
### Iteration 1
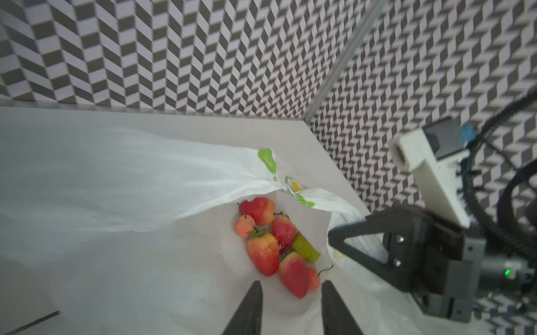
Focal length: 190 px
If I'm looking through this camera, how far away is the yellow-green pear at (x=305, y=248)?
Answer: 39.8 cm
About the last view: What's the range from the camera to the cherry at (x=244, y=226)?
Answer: 37.7 cm

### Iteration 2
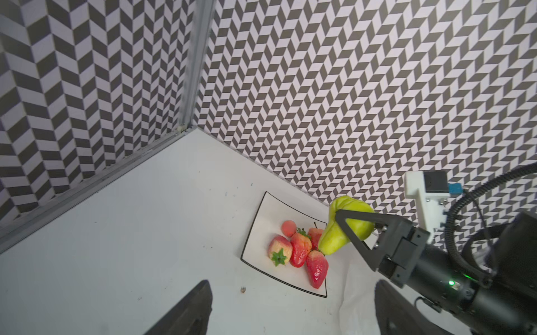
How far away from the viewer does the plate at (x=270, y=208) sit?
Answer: 57.0 cm

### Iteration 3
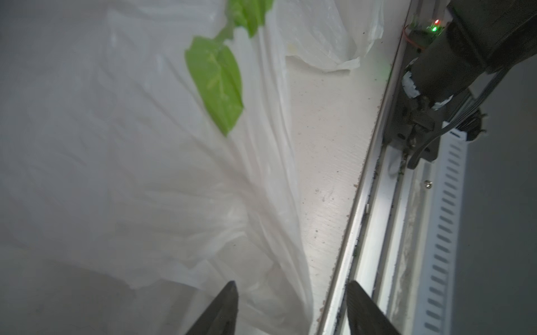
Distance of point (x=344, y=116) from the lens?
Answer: 23.4 cm
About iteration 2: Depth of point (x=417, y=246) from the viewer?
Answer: 20.4 cm
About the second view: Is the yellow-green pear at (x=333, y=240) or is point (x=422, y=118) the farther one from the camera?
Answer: point (x=422, y=118)
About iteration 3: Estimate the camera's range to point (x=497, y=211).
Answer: 23.9 cm
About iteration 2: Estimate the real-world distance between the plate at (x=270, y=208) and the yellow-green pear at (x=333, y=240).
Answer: 32.9 cm
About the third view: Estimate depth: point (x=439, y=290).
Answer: 20.1 cm
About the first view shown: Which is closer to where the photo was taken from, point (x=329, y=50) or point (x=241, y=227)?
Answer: point (x=241, y=227)
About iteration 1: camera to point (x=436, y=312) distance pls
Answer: 14.4 cm
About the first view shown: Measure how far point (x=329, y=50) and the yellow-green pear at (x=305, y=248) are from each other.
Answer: 57.7 cm
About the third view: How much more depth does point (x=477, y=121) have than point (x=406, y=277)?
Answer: 7.1 cm
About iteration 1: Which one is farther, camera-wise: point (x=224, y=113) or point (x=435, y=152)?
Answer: point (x=224, y=113)
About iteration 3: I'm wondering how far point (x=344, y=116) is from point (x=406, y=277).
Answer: 18.2 cm
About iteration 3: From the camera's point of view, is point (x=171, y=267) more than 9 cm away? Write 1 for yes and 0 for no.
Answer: 1
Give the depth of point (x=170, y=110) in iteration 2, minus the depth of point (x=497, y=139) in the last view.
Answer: 29.2 cm
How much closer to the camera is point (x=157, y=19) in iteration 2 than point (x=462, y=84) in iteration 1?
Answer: 10.7 cm
